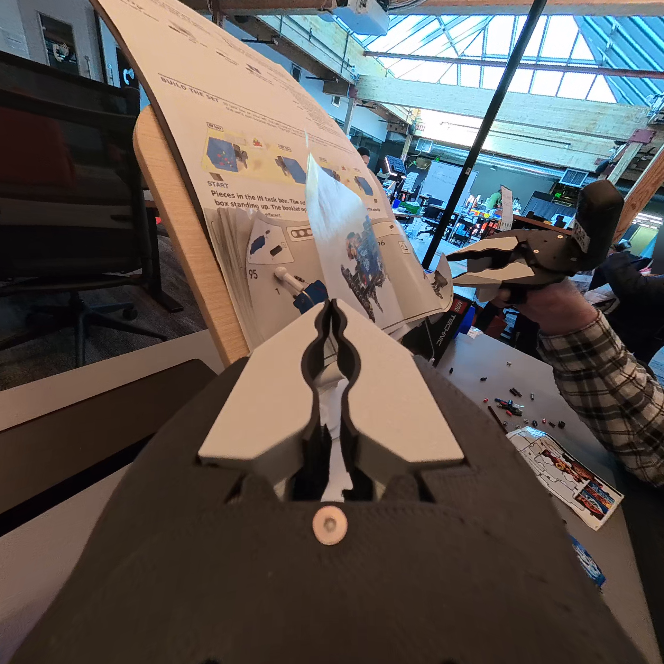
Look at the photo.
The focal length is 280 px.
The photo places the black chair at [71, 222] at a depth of 94.0 cm.
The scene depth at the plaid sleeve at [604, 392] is 39.2 cm.
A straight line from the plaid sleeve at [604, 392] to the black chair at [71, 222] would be 144.9 cm long.
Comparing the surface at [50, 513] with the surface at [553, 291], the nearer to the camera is the surface at [50, 513].
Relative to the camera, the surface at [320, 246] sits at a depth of 18.4 cm.
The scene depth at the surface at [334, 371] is 21.8 cm.
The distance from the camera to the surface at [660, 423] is 36.9 cm.
